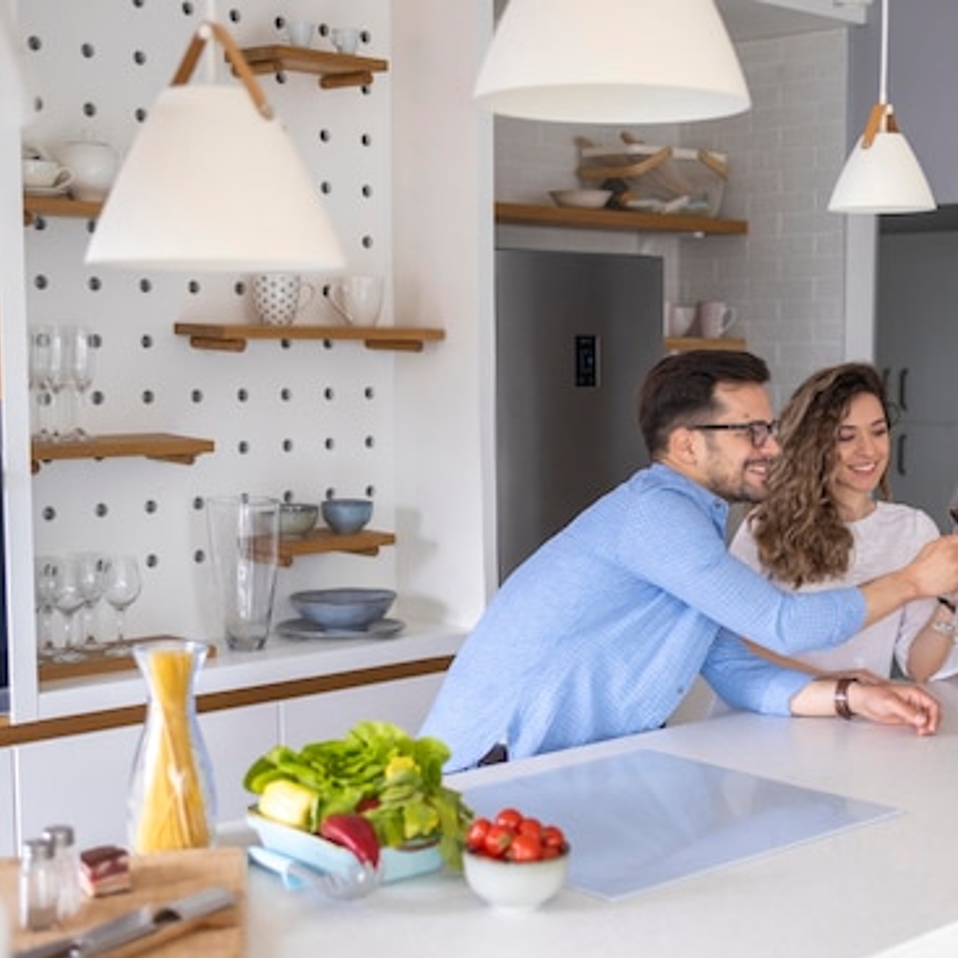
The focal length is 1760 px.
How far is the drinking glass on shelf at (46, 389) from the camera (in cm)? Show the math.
Opposite edges: (44, 328), (41, 436)
Physical span ≈ 24.8 cm
Apparent span = √((44 - 41)² + (436 - 328)²) = 108 px
Distance = focal length · physical span / apparent span = 1760 · 24.8 / 108 = 404.1 cm
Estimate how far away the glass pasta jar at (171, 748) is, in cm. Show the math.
Opposite edges: (171, 640), (171, 852)
Physical span ≈ 25.7 cm
Apparent span = 852 - 640 = 212 px
Distance = focal length · physical span / apparent span = 1760 · 25.7 / 212 = 213.4 cm
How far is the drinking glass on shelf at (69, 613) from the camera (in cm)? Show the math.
Opposite edges: (73, 555), (59, 656)
Physical span ≈ 23.8 cm
Apparent span = √((73 - 59)² + (656 - 555)²) = 102 px
Distance = focal length · physical span / apparent span = 1760 · 23.8 / 102 = 410.7 cm
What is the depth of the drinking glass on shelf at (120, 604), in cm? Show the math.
Opposite edges: (123, 555), (118, 645)
Physical span ≈ 21.5 cm
Apparent span = √((123 - 118)² + (645 - 555)²) = 90 px
Distance = focal length · physical span / apparent span = 1760 · 21.5 / 90 = 420.4 cm
